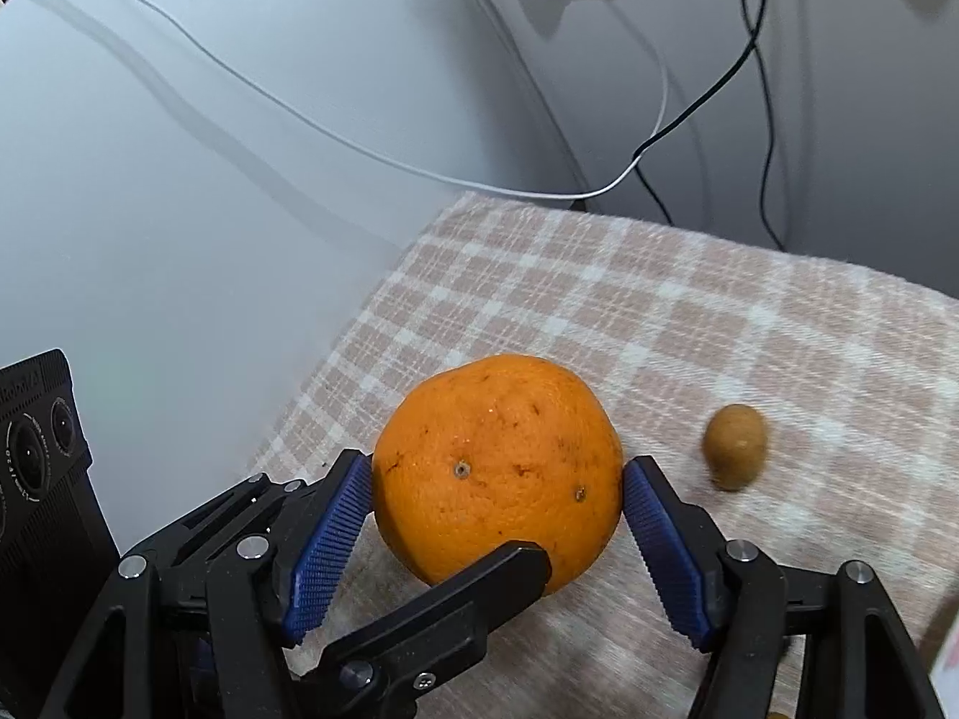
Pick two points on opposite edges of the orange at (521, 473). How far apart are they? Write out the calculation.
True size: about 6.8 cm
Endpoints: (372, 460), (622, 483)
Size in the image = sqrt((622 - 372)^2 + (483 - 460)^2) = 251 px
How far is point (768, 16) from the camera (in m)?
0.189
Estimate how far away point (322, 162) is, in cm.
28.4
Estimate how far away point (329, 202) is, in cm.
29.8
